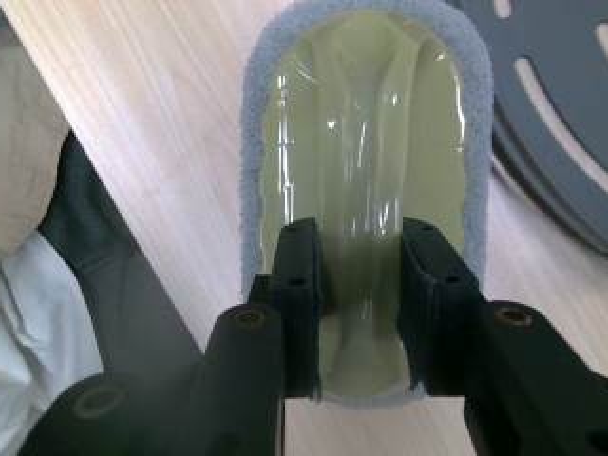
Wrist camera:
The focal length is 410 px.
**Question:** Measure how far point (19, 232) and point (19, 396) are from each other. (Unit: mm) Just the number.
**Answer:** 122

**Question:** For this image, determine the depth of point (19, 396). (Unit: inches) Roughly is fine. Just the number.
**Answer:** 12

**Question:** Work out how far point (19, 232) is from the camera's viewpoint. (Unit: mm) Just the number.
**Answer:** 308

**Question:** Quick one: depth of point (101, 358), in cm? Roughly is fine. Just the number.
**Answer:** 34

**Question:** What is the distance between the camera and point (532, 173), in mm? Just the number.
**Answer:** 204

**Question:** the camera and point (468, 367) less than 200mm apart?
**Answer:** yep

